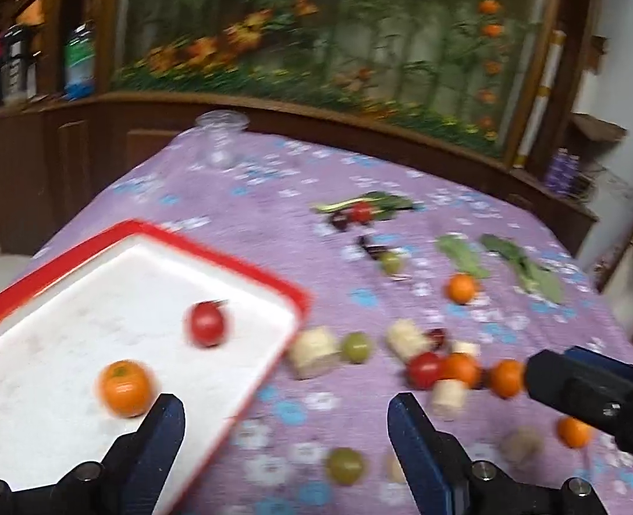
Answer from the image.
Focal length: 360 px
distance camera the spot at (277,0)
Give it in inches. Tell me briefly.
The z-distance from the camera to the spot at (277,0) is 43.5 inches.
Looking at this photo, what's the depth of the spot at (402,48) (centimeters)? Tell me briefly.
Measured from the camera, the spot at (402,48) is 128.3 centimeters away.
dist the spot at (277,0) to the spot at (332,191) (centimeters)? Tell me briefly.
Taking depth into account, the spot at (277,0) and the spot at (332,191) are 103.6 centimeters apart.
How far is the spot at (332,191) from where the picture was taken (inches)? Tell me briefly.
The spot at (332,191) lies at roughly 22.7 inches from the camera.
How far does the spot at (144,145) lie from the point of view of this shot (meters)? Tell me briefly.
Looking through the camera, the spot at (144,145) is about 1.302 meters away.
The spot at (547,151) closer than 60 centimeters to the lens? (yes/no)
No
